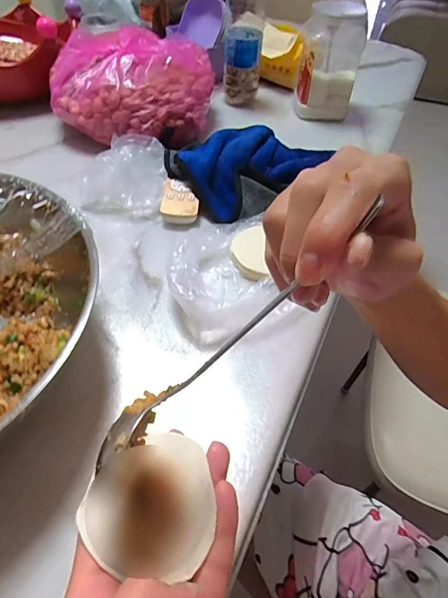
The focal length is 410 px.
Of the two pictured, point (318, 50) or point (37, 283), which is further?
point (318, 50)

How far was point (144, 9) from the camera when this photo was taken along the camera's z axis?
872 millimetres

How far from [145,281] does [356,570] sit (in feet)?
1.307

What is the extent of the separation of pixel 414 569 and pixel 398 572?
0.053ft

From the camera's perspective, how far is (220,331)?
0.398 meters

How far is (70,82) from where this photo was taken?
1.884 feet

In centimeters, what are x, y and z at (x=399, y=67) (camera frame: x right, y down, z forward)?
(39.5, -52.2, 92.6)

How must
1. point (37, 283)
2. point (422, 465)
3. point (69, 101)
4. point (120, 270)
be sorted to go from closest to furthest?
point (37, 283), point (120, 270), point (69, 101), point (422, 465)

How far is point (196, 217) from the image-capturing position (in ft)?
1.618

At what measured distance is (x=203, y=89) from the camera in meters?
0.610

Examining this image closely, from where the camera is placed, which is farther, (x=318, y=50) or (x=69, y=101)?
(x=318, y=50)

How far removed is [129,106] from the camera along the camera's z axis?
55.4 centimetres

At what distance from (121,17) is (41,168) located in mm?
566

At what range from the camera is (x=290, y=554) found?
0.523 metres

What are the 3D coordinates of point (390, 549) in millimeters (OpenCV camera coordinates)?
(190, 285, 468)

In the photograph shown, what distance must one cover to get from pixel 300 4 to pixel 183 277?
113.3cm

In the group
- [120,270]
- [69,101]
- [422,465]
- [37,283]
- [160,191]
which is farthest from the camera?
[422,465]

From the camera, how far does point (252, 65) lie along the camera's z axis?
673 mm

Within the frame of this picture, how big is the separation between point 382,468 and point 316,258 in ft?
1.973

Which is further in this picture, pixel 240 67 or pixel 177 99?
pixel 240 67

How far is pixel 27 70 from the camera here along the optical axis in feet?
2.071

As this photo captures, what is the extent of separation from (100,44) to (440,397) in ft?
2.042

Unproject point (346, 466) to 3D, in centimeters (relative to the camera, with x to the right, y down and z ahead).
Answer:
(37.9, 51.8, 126.5)
